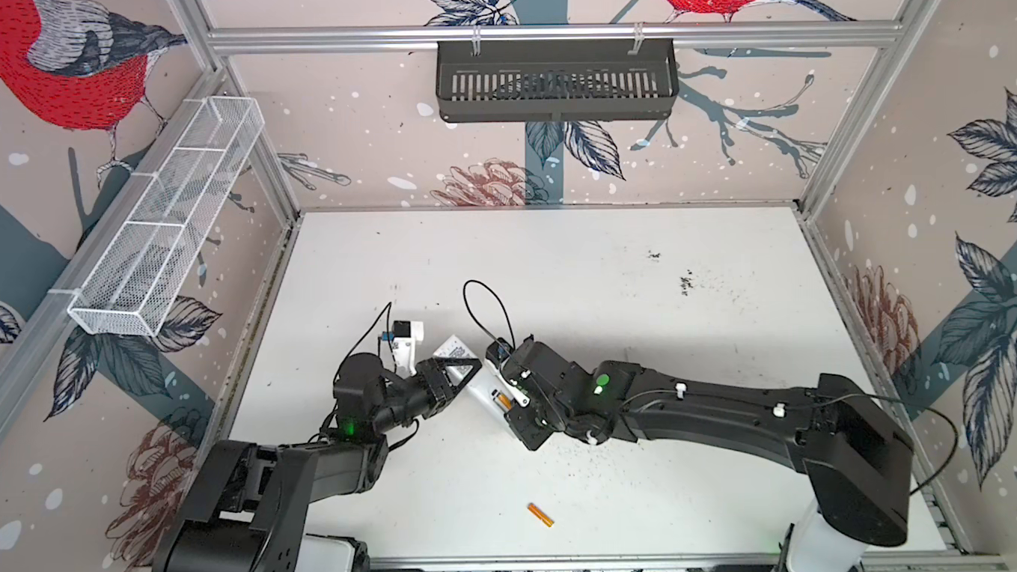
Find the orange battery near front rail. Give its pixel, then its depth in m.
(531, 507), 0.828 m
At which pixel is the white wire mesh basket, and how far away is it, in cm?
(138, 278), 73.3 cm
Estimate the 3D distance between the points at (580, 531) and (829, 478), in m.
0.474
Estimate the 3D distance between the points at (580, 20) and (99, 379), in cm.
93.4
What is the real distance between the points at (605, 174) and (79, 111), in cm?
93.8
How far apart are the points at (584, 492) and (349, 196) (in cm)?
83.0
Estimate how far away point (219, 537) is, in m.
0.440
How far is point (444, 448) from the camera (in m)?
0.895
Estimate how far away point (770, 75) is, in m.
1.047
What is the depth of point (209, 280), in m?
1.005
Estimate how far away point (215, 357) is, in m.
1.017
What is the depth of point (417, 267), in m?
1.167
